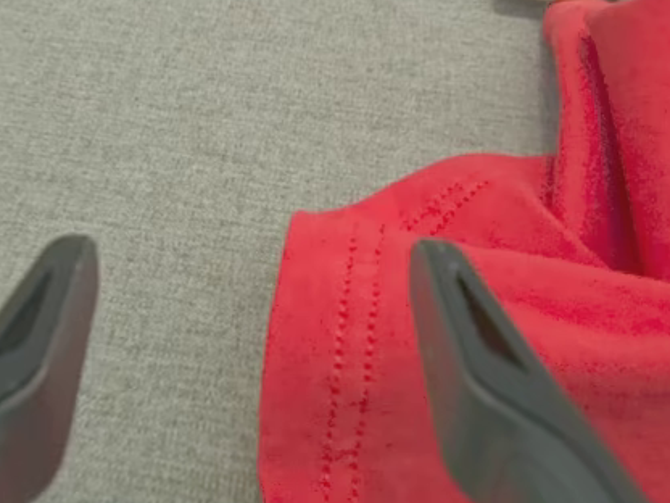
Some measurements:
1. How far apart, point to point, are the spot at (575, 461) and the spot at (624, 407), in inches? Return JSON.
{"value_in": 2.9}
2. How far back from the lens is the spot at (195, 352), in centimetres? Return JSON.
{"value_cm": 16.4}
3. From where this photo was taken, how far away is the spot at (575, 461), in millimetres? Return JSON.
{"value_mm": 76}
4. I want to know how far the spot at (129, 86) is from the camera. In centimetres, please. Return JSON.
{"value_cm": 21.4}
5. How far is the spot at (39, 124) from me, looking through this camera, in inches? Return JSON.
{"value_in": 7.9}
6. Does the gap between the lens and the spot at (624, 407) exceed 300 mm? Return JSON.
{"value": false}
